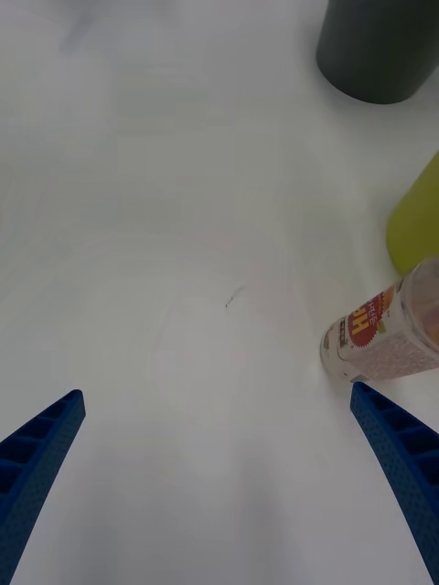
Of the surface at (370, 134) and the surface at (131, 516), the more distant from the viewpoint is the surface at (370, 134).
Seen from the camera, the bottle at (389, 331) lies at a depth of 0.235 m.
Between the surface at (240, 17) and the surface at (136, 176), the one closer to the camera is the surface at (136, 176).
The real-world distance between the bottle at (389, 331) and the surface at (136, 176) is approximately 0.281 m.
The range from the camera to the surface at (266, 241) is 0.376 m.
